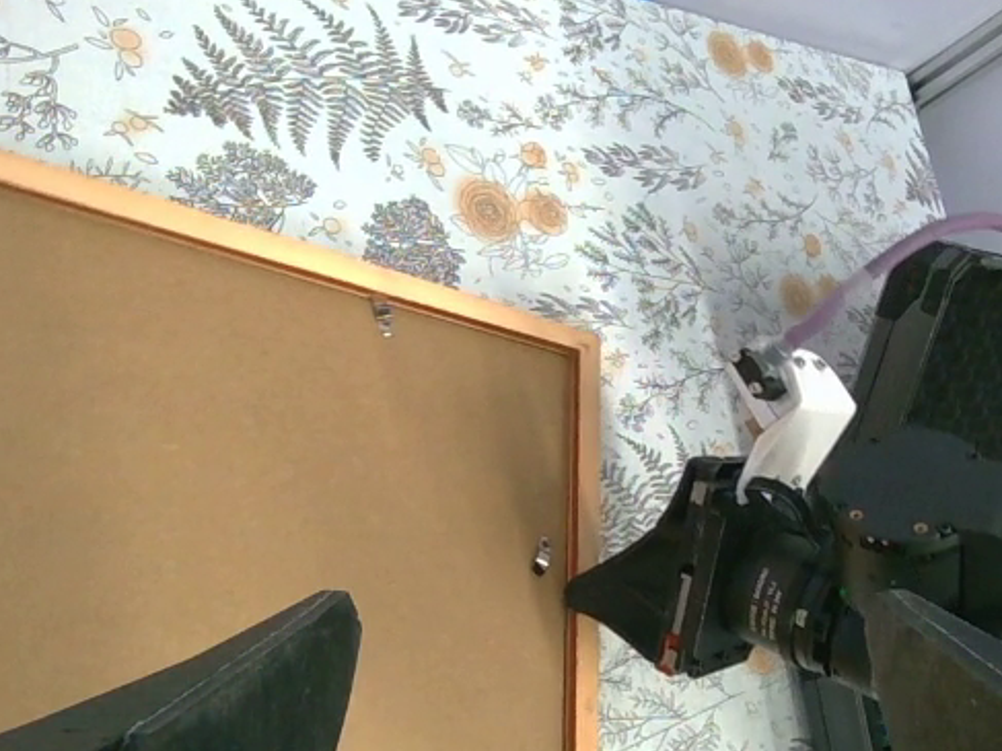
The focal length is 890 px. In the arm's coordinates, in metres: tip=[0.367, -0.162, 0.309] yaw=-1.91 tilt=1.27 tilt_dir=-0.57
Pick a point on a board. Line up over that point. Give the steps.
Board: at (217, 453)
Spot straight below the gripper: (219, 705)
Error right in the image ≈ -0.016 m
Error up in the image ≈ 0.109 m
Image right, in the arm's axes = (cos(yaw), sin(yaw)) = (cos(-1.91), sin(-1.91)) = (-0.333, -0.943)
Image up, in the arm's axes = (-sin(yaw), cos(yaw)) = (0.943, -0.333)
Move = error right * image right + error up * image up = -0.016 * (-0.333, -0.943) + 0.109 * (0.943, -0.333) = (0.108, -0.021) m
New position = tip + move = (0.367, -0.162) + (0.108, -0.021) = (0.475, -0.183) m
Distance to move = sqrt(0.108^2 + (-0.021)^2) = 0.110 m
Lined up to begin with (within 0.02 m)? 0.110 >= 0.02, so no
